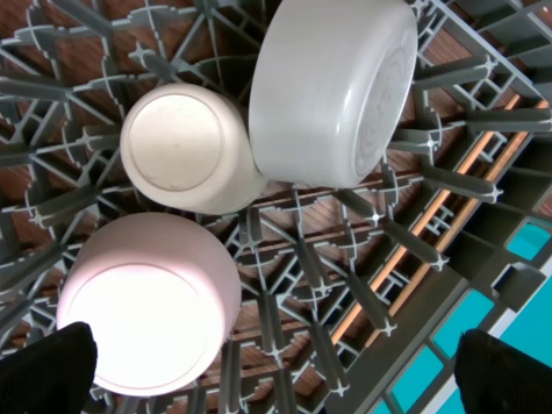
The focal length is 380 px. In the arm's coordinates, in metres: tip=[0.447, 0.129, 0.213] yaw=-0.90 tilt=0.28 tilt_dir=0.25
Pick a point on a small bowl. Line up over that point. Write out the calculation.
Small bowl: at (151, 290)
Spot straight below the gripper: (247, 204)
Gap right in the image ≈ -0.056 m
Gap up in the image ≈ -0.036 m
Image right, in the arm's axes = (cos(yaw), sin(yaw)) = (cos(-0.90), sin(-0.90)) = (0.622, -0.783)
Image up, in the arm's axes = (-sin(yaw), cos(yaw)) = (0.783, 0.622)
Move = gap right × image right + gap up × image up = -0.056 × (0.622, -0.783) + (-0.036) × (0.783, 0.622) = (-0.063, 0.021) m
Target = tip + move = (0.447, 0.129) + (-0.063, 0.021) = (0.384, 0.150) m
Length of the move = √((-0.063)² + 0.021²) = 0.066 m
Lined up already (within 0.02 m)? 0.066 ≥ 0.02, so no
